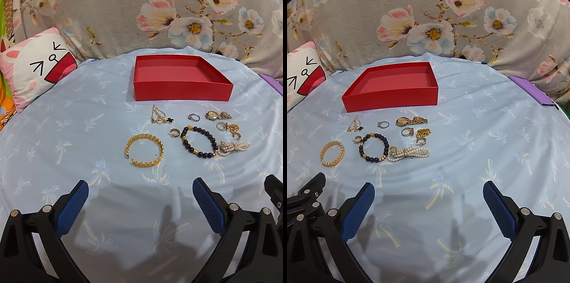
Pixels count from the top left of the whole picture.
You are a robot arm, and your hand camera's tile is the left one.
What's the range from the camera to the box located at (182,88)?
Roughly 10.5 inches.
depth of the pillow located at (37,67)
Roughly 13.7 inches.
How much farther away does point (196,35) sit than the bed located at (52,141)?
Roughly 8.1 inches.
Tell me the distance from the viewpoint to the watch located at (217,115).
Roughly 9.4 inches.
